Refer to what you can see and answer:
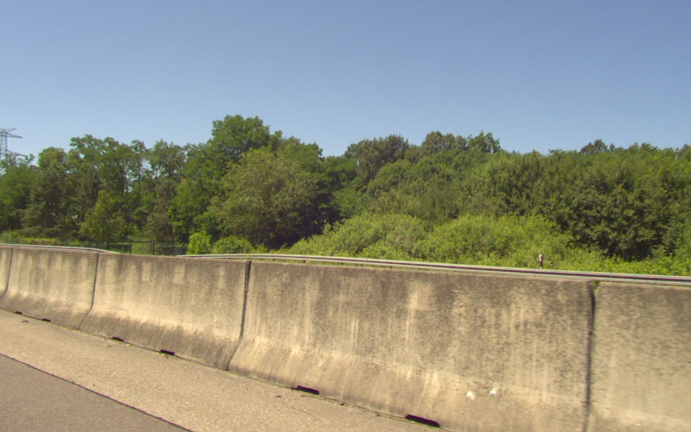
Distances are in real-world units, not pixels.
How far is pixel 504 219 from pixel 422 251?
11733 millimetres

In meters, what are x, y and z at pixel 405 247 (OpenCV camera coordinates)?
(3.68, 1.94, 33.40)

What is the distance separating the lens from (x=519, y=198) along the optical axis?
41.1m

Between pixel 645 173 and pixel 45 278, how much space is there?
39.3 meters

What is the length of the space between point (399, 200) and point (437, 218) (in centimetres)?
568

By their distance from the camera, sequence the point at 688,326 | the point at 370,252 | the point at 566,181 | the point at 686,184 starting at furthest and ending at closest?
the point at 566,181, the point at 686,184, the point at 370,252, the point at 688,326

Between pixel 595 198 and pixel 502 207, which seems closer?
pixel 595 198

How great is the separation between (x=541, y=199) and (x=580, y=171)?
3.21 m

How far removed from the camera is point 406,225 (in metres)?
35.1

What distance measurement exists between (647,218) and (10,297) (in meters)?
37.2

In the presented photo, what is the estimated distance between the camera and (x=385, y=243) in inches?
1328

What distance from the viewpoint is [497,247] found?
32.7 m

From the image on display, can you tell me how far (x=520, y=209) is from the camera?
45317 millimetres

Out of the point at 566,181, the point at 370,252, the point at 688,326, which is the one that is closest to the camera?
the point at 688,326

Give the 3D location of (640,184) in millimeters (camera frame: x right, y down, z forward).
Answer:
(20035, -2106, 37291)

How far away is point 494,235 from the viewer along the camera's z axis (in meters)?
33.2

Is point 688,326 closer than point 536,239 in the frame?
Yes

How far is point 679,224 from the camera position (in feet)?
113

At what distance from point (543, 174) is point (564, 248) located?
9558mm

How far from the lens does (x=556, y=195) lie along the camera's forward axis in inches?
1533

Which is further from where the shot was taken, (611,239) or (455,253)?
(611,239)

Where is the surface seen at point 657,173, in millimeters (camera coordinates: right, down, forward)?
(20814, -2754, 36625)

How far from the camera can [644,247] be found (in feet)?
121
